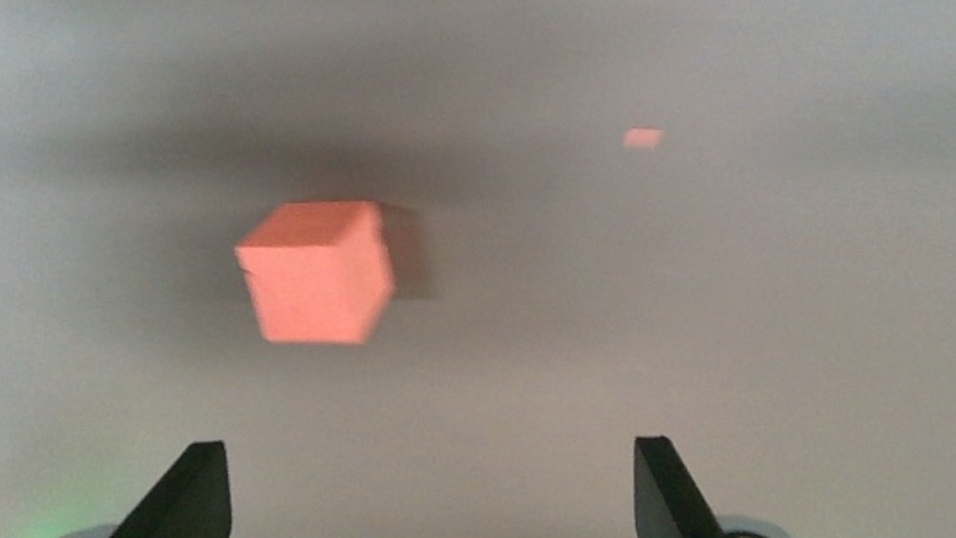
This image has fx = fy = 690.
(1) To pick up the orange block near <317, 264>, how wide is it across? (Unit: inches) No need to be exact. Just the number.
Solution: 3
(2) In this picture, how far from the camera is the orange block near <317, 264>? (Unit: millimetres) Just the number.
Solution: 365
